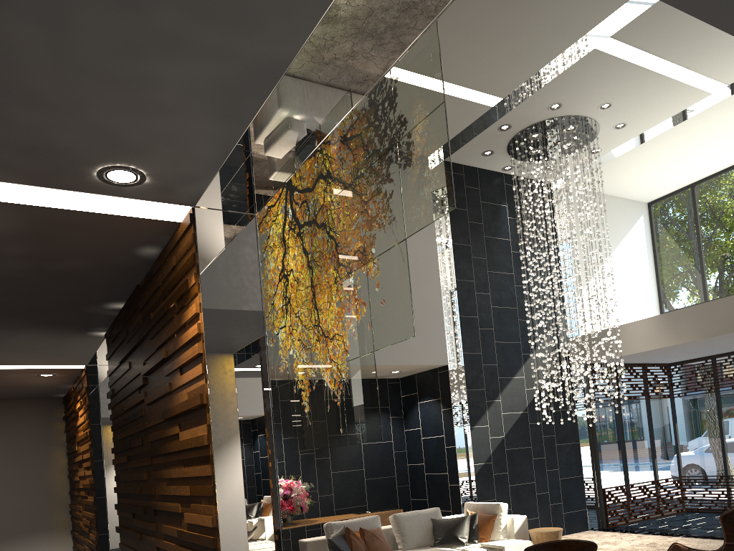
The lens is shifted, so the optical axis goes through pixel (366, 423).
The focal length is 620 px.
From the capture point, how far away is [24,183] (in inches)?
99.0

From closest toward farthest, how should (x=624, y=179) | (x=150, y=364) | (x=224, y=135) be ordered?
(x=224, y=135) < (x=150, y=364) < (x=624, y=179)

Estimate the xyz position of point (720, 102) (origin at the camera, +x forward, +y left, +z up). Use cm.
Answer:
(844, -483, 438)

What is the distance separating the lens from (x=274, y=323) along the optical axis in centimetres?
526

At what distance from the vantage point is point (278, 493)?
9.73 feet

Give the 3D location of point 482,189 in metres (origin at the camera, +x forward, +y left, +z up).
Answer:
(9.76, -1.83, 3.71)

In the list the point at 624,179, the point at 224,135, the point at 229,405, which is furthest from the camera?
the point at 624,179

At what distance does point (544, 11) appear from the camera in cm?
634

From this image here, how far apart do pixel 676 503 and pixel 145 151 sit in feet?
38.0

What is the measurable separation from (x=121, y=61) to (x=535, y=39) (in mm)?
6373

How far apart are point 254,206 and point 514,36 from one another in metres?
5.33

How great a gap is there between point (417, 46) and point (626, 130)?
6997 millimetres

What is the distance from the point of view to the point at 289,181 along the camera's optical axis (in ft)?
16.0

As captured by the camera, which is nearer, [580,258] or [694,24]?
[694,24]

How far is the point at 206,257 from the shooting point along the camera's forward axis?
9.48 feet

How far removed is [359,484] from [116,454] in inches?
196

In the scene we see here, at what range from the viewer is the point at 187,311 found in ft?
9.72

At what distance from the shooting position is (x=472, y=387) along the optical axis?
929 cm

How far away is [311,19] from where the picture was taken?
1728mm

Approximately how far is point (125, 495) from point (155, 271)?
2092 mm

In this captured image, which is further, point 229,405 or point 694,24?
point 694,24

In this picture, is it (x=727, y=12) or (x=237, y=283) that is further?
(x=237, y=283)

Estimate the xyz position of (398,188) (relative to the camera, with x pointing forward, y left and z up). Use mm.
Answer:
(3584, -181, 1366)
